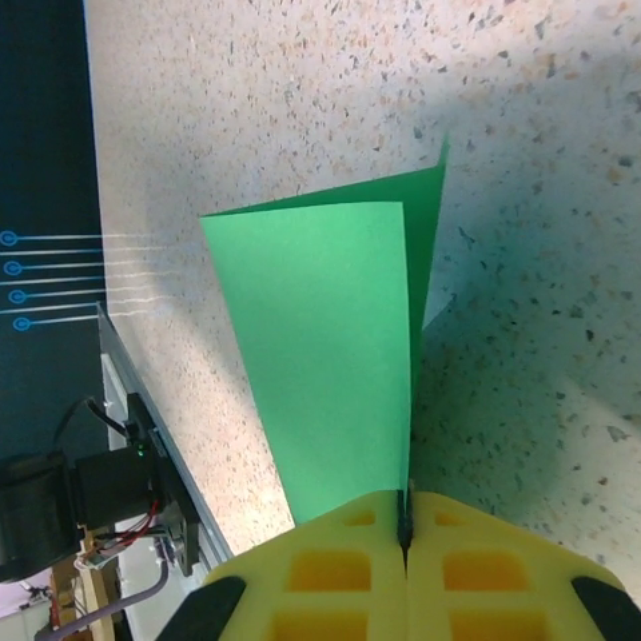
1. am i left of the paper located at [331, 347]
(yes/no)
no
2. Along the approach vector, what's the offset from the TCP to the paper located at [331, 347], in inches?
Looks like 1.2 in.
